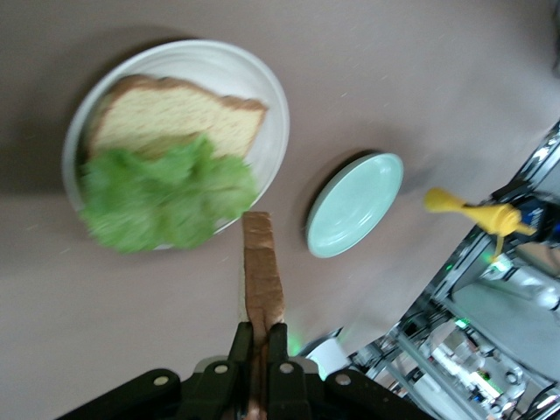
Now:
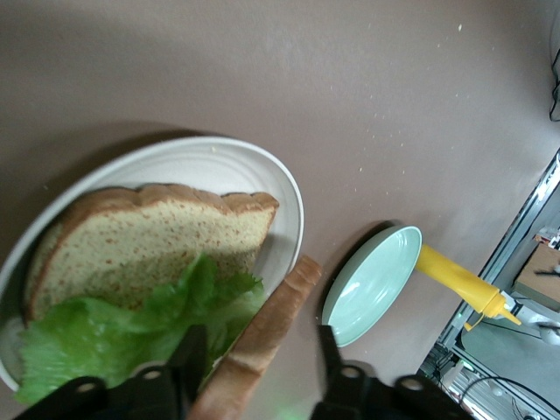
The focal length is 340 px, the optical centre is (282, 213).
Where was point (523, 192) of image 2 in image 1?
[524, 149]
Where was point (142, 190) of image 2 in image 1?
[163, 80]
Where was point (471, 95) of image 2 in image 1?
[458, 38]
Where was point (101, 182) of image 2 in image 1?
[137, 67]
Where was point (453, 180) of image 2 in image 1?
[440, 122]
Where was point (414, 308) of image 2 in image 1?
[400, 245]
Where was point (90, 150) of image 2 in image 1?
[129, 44]
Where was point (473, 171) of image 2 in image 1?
[463, 116]
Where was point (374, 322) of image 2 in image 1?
[355, 242]
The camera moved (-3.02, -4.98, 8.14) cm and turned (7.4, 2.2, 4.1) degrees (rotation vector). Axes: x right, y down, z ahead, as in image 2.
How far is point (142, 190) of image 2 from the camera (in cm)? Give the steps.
Match in image 1: (163, 80)
Lens distortion: small
Without the rotation = (163, 80) rotated by (-7.4, -2.2, -4.1) degrees = (146, 136)
Disparity in y = 136 - 190 = -54 px
Pixels from centre = 136 - 213 = -77 px
Depth = (focal length * move down - pixels from centre * move ahead) / disparity = (340 * (-4.98) - (-77) * 8.14) / (-54) = (-1693.2 - (-626.78)) / (-54) = -1066.42 / (-54) = 19.7 cm
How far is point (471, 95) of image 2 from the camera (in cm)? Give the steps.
Match in image 1: (458, 38)
Lens distortion: small
Without the rotation = (458, 38) rotated by (-7.4, -2.2, -4.1) degrees = (422, 82)
Disparity in x = 422 - 471 = -49 px
Pixels from centre = 422 - 282 = 140 px
Depth = (focal length * move right - pixels from centre * move ahead) / disparity = (340 * (-3.02) - 140 * 8.14) / (-49) = (-1026.8 - 1139.6) / (-49) = -2166.4 / (-49) = 44.2 cm
